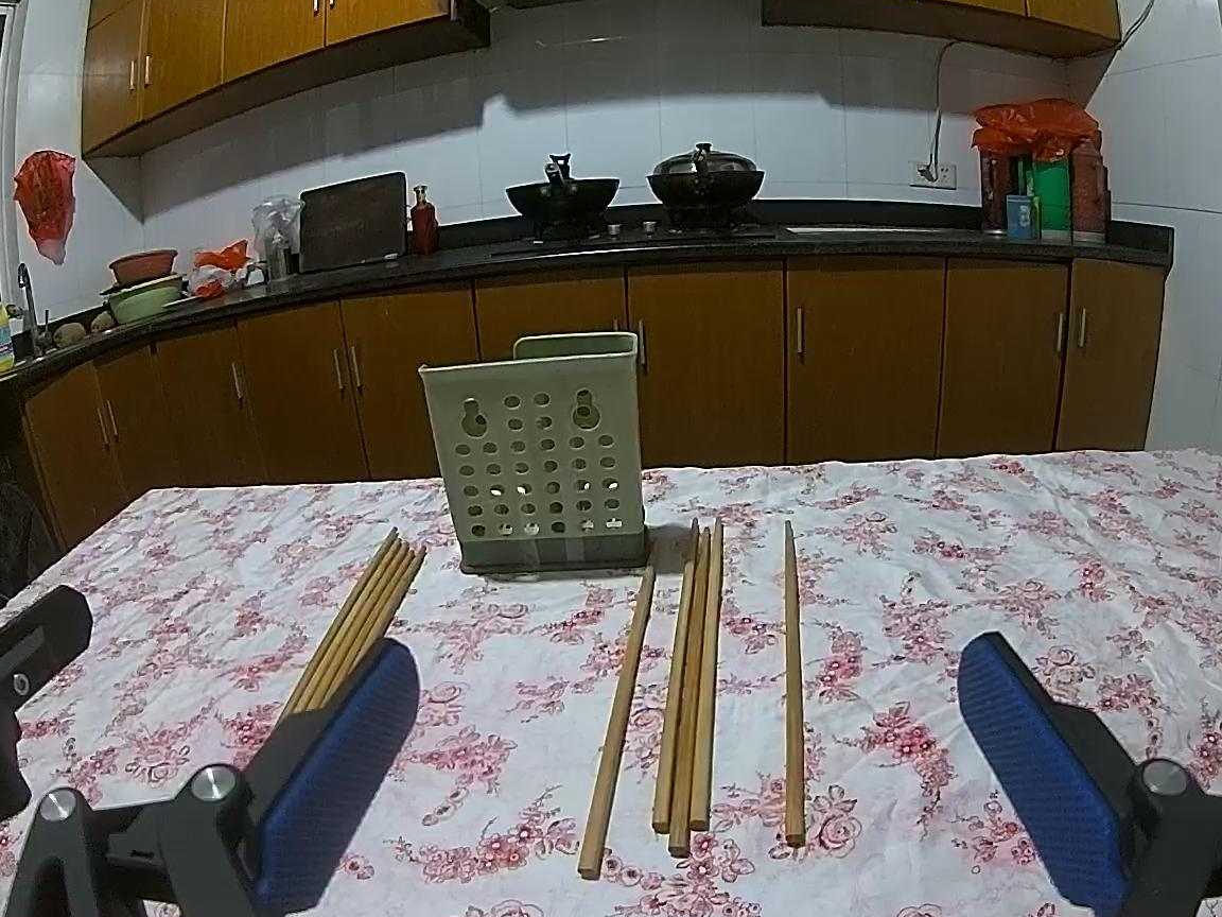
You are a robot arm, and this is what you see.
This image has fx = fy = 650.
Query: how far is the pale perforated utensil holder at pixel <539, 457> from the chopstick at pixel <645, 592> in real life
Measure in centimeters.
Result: approx 10.5cm
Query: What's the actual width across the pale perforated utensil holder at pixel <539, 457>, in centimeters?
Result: Best guess: 12.8cm.
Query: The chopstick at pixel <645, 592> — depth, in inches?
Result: Roughly 15.3in.
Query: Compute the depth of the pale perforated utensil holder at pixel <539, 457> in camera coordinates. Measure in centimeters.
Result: Somewhere near 39.5cm.
